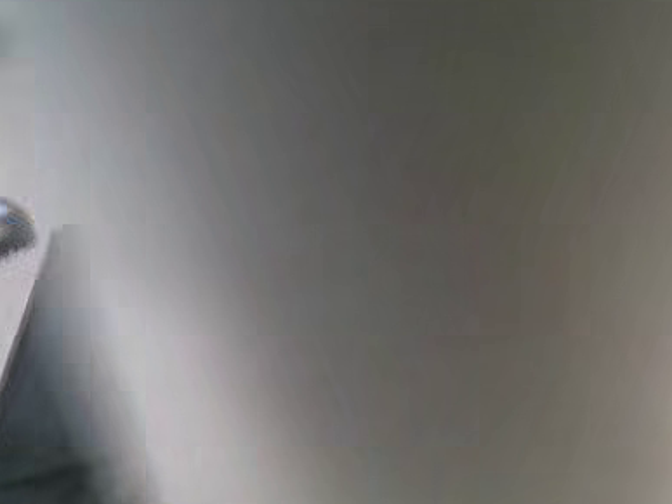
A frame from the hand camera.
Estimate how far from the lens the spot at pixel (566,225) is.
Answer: 4.2 centimeters
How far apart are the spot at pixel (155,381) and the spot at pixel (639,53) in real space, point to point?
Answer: 3.9 centimeters
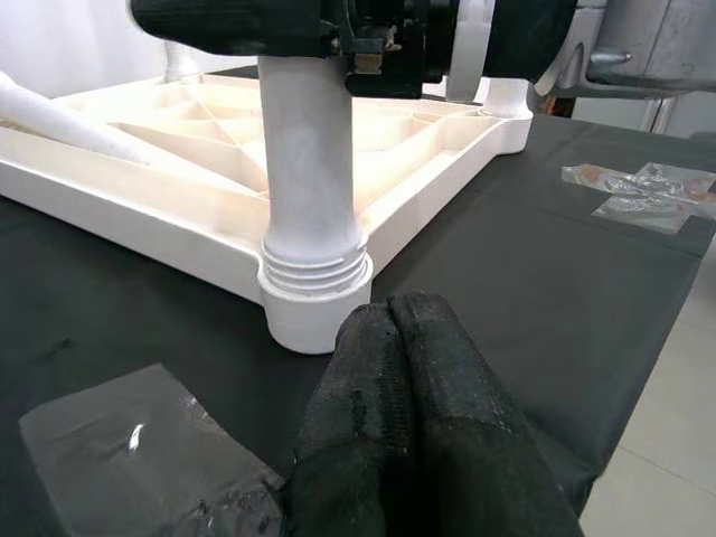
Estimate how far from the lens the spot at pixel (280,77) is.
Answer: 17.0 centimeters
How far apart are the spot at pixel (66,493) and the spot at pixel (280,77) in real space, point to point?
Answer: 17.6 centimeters
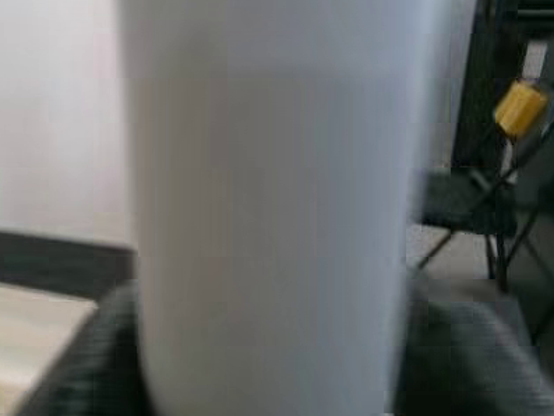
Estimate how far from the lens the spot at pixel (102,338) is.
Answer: 7.0 centimeters
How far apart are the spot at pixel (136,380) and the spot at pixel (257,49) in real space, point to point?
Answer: 4.2 centimeters
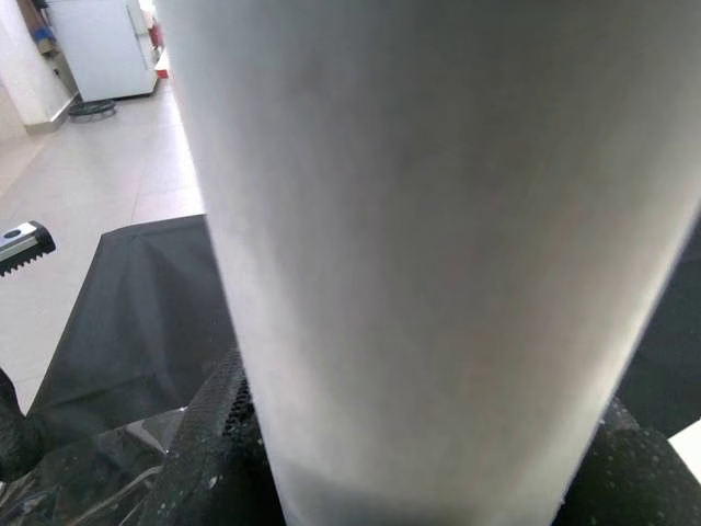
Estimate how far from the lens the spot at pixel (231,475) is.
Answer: 6.2 centimeters
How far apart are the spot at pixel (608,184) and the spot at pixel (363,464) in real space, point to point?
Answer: 4.4 centimeters
